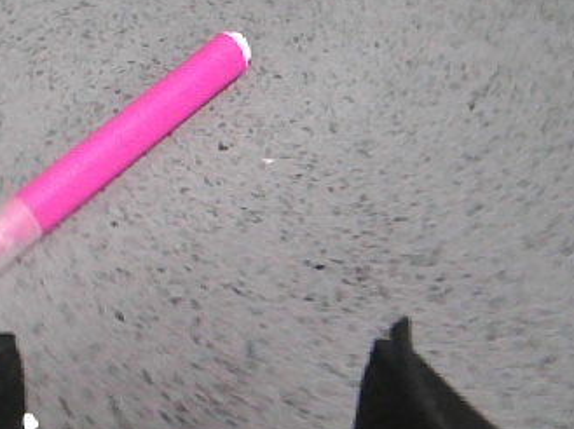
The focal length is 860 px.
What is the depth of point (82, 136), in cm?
27.6
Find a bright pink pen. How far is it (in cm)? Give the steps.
Position in the image: (147, 121)
Edges: (72, 150), (101, 187)
Apparent span = sqrt((101 - 72)^2 + (187 - 150)^2) = 47 px
True span ≈ 1.4 cm
Depth = focal length * true span / apparent span = 860 * 1.4 / 47 = 25.6 cm
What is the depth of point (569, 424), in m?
0.23
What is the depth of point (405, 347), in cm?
11.1
